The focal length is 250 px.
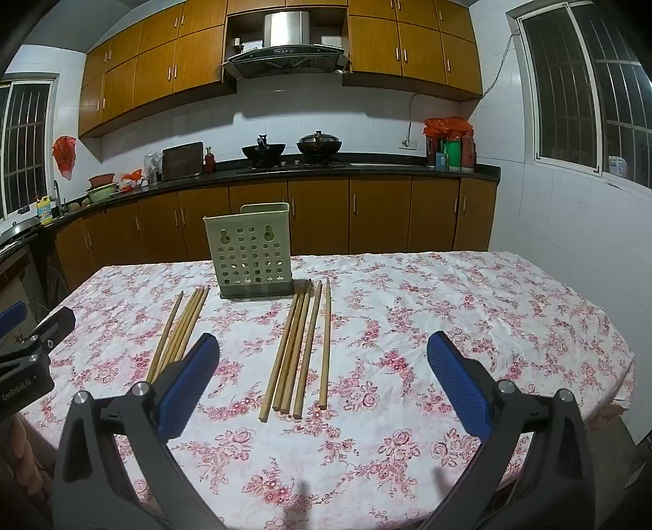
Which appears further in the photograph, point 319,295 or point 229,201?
point 229,201

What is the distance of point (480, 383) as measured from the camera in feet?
0.225

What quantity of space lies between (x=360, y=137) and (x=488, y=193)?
113.6cm

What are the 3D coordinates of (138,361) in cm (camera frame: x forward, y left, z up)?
(25.5, 25.5, -13.0)

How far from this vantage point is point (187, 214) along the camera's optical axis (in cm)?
149.8

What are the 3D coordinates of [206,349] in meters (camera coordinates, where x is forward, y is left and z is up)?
(0.097, 0.052, -0.037)

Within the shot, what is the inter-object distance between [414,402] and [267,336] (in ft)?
0.671

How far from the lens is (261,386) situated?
246mm

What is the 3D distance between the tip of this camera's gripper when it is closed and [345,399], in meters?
0.145

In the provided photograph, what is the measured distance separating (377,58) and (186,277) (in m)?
1.853

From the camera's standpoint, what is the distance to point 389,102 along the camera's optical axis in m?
1.773

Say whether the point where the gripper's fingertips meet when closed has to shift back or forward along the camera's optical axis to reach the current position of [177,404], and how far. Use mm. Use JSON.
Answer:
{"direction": "back", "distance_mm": 64}

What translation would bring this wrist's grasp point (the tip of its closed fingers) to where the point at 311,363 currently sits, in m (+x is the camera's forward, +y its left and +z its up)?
(0.150, 0.016, -0.078)

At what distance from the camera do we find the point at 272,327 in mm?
342

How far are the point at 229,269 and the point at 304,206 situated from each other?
1218 millimetres

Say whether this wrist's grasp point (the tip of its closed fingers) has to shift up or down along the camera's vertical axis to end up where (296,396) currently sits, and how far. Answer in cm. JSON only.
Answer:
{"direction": "down", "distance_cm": 9.9}

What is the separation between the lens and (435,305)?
38.6cm

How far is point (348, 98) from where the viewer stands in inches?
69.04

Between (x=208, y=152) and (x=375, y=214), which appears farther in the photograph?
(x=208, y=152)

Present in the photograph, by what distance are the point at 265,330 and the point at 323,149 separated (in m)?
1.546

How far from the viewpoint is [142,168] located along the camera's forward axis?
71.55 inches

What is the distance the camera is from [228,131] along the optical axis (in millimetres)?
1792

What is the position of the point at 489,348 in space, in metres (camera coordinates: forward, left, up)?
(0.273, -0.223, -0.111)

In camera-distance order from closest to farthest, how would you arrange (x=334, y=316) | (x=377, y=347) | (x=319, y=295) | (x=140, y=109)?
(x=377, y=347) → (x=334, y=316) → (x=319, y=295) → (x=140, y=109)

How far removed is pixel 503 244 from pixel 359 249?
3.746 ft

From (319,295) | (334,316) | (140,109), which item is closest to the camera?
(334,316)

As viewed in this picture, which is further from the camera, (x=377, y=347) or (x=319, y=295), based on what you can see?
(x=319, y=295)
